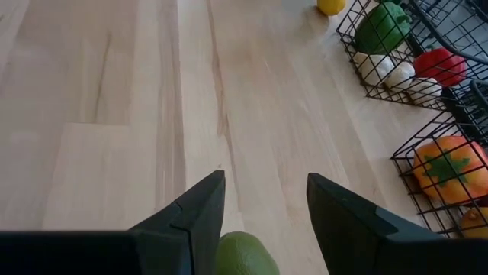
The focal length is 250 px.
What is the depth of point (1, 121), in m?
0.179
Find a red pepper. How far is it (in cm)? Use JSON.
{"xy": [447, 69], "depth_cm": 43.8}
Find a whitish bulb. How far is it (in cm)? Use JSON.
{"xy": [375, 64], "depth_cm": 38.9}
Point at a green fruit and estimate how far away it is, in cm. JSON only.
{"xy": [245, 259], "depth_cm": 15.8}
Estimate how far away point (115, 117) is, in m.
0.214
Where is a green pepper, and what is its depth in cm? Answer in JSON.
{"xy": [383, 27], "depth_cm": 40.6}
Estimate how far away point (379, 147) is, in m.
0.340
